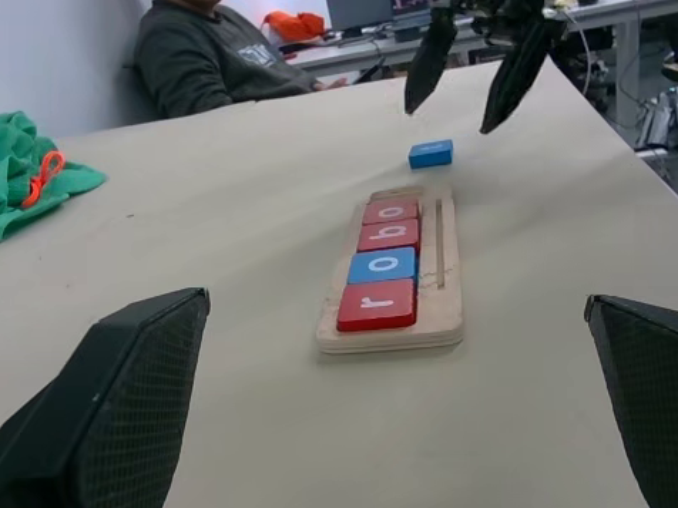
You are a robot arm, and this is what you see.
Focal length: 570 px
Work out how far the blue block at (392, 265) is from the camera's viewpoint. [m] 0.251 meters
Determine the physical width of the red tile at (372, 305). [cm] 3.1 centimeters
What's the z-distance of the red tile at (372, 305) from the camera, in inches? 8.9 inches
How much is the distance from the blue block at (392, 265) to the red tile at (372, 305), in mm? 32 millimeters
